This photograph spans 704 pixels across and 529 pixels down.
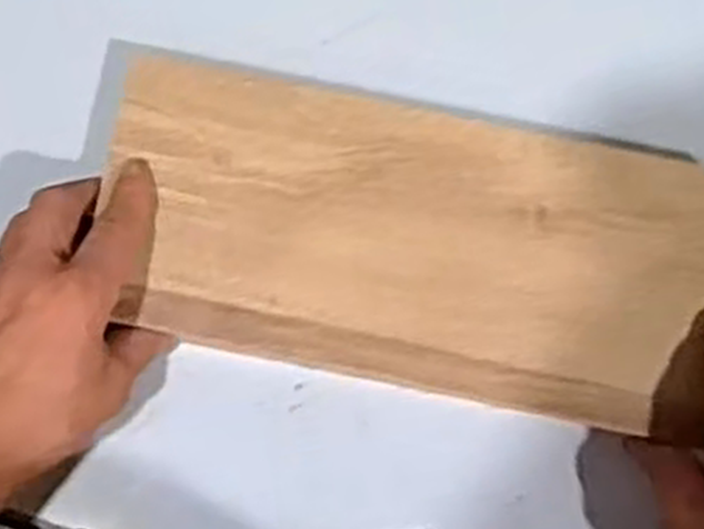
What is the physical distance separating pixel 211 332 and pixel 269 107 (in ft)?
0.367

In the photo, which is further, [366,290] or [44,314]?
[366,290]

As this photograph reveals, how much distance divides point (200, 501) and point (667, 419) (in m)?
0.222

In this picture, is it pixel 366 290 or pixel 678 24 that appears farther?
pixel 678 24

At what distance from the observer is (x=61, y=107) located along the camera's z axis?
635mm

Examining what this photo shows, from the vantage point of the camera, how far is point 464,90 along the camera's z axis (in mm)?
670

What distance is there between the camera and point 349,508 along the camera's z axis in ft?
1.907

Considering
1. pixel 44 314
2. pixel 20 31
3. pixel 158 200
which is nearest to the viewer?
pixel 44 314

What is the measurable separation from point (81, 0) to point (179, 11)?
0.059 m

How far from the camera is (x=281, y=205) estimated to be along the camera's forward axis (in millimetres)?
564

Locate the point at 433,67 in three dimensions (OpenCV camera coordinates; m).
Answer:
(0.046, -0.114, 0.683)

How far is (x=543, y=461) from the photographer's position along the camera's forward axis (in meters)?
0.587

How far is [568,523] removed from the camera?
58.5cm

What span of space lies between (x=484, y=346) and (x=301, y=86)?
0.151m

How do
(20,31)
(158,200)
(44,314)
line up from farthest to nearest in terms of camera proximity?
(20,31)
(158,200)
(44,314)

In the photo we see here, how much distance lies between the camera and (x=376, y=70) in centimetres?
68.8

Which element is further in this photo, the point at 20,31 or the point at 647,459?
the point at 20,31

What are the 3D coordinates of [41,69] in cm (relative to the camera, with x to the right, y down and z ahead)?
(-17.3, -10.9, 63.4)

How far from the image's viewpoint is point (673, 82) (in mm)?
637

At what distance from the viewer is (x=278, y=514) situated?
0.577 m

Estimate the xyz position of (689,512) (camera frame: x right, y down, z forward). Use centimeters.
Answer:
(14.1, 10.4, 52.1)

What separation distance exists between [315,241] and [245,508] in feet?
0.443

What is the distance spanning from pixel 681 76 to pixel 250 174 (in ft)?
0.783
